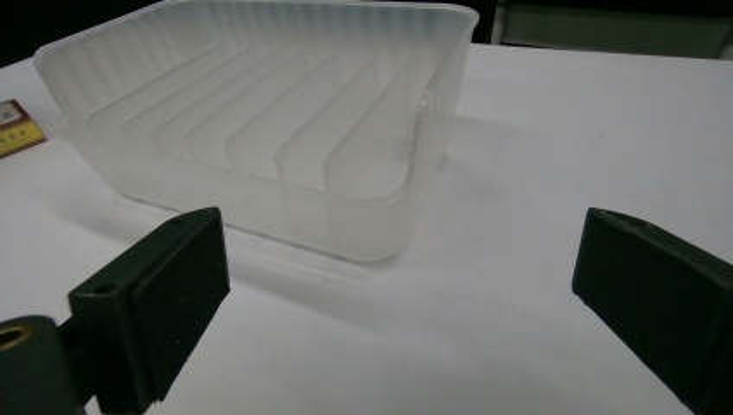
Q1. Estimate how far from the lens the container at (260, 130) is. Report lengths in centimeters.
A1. Roughly 20.0 centimeters from the viewpoint.

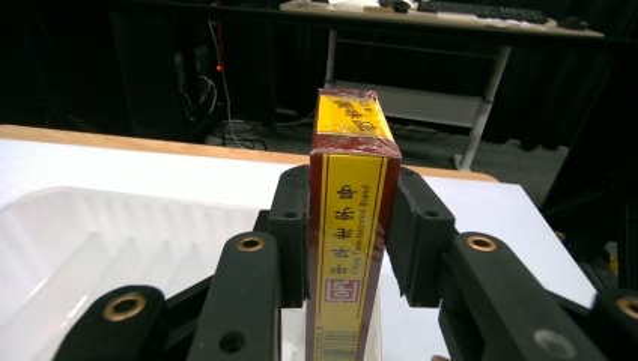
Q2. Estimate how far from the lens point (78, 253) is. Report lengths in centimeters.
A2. Roughly 21.7 centimeters from the viewpoint.

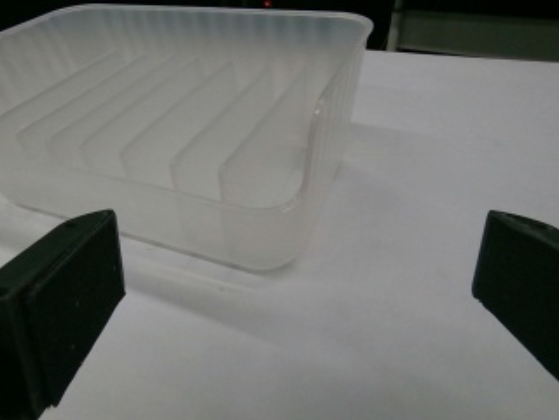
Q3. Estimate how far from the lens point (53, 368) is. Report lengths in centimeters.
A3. Roughly 6.3 centimeters from the viewpoint.

